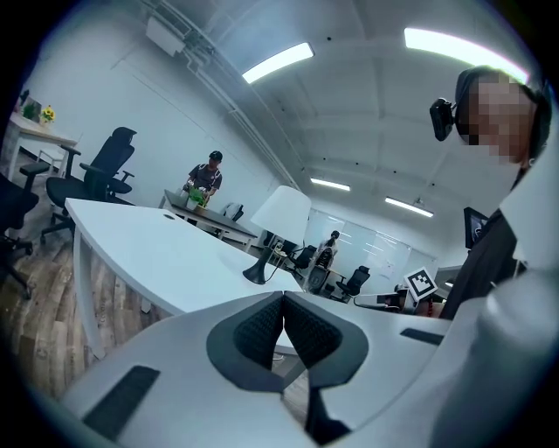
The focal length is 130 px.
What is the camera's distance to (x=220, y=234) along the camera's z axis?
7.412ft

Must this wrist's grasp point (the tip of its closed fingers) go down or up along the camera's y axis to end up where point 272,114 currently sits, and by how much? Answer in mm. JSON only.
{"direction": "up", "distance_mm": 2468}

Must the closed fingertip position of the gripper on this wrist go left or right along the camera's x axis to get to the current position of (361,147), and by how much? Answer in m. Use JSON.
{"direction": "right", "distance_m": 2.071}

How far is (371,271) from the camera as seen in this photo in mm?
3329

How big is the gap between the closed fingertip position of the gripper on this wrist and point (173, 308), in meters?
0.242

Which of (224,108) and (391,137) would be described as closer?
(391,137)

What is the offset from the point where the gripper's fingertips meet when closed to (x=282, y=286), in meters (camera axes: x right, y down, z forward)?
(-0.003, 0.227, 0.467)

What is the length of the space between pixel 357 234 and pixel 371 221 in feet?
2.094

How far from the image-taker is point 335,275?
11.927 ft

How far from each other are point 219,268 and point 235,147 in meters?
3.661

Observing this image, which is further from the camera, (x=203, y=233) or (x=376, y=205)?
(x=376, y=205)

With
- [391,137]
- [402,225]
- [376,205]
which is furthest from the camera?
[376,205]

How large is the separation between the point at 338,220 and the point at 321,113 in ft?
10.674

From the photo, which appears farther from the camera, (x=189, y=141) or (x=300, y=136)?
(x=300, y=136)

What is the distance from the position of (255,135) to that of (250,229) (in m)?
2.917

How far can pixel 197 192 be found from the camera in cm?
116.4

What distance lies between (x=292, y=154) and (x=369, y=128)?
2.696 metres

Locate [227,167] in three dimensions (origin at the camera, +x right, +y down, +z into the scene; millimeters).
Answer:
(-1422, -1537, 3178)

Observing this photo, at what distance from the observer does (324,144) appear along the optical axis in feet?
11.461

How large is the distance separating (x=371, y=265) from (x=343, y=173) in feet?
9.675

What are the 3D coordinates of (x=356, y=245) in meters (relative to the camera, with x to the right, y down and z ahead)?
(2.357, 0.616, 3.786)

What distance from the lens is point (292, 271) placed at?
13.167ft

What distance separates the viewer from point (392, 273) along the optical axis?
302.0 centimetres

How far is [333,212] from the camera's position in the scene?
178.56 inches

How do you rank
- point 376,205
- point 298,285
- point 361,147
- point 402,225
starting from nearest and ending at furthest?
point 298,285
point 361,147
point 402,225
point 376,205

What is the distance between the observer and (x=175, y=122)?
187.2cm

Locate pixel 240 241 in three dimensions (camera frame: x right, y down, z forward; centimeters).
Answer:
(-138.0, 54.8, 433.6)
